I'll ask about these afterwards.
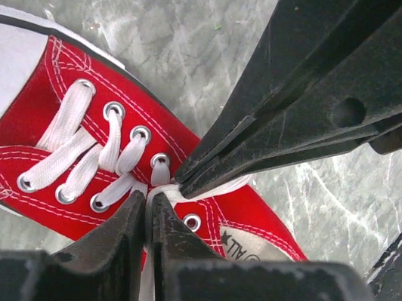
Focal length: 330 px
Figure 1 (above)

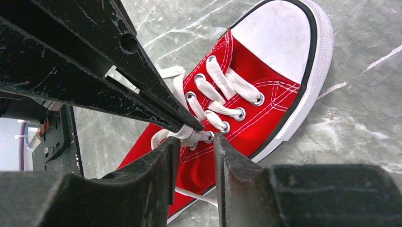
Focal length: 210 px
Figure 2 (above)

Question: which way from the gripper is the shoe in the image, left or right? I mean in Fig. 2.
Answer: Right

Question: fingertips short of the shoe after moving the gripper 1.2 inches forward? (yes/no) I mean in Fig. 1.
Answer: No

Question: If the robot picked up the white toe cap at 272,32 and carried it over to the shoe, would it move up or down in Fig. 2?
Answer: Down

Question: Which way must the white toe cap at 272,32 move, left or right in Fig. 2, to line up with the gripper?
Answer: Left

